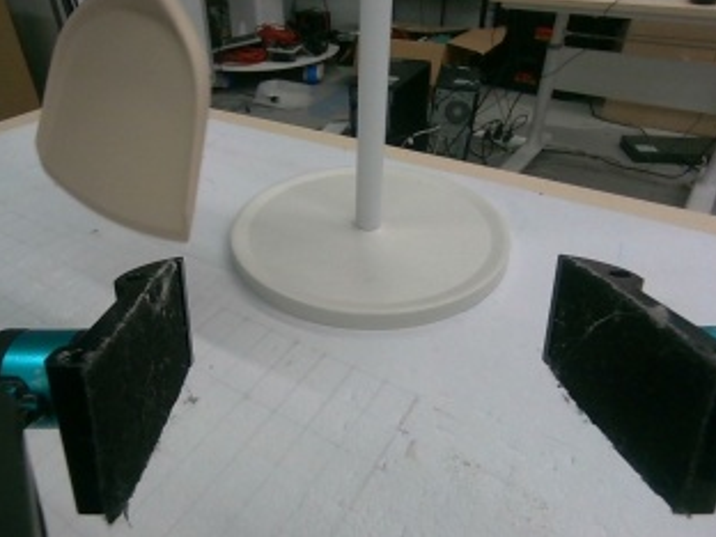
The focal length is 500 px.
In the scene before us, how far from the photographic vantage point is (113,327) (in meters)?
0.072

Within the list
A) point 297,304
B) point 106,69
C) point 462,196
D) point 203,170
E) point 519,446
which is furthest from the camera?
point 203,170

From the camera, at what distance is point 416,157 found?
55.2 centimetres

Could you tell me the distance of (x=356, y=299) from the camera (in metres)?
0.311

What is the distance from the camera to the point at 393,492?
8.71 inches

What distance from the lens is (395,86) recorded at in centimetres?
169.2

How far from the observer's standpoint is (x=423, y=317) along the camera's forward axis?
30.8 cm

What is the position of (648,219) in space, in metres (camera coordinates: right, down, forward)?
(0.233, -0.040, 0.422)

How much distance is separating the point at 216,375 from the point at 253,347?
0.092 ft

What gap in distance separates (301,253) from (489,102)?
2.404 metres

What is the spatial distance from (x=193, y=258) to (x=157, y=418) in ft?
0.972

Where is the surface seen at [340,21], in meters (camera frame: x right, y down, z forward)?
(-0.117, -1.622, 3.267)

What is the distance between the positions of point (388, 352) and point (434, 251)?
0.312ft

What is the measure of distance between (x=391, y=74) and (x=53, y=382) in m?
1.870

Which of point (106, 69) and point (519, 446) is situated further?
point (519, 446)

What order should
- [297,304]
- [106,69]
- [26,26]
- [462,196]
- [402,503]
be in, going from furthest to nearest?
[26,26]
[462,196]
[297,304]
[402,503]
[106,69]

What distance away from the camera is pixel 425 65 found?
6.247ft

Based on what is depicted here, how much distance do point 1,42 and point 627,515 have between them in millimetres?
1983

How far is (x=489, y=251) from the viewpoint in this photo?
35.6 cm

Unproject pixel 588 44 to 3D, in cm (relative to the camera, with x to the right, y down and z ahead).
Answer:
(90.5, -88.4, 203.8)

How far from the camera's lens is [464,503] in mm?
219

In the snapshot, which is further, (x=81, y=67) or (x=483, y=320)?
(x=483, y=320)

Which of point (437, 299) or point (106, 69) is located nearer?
point (106, 69)
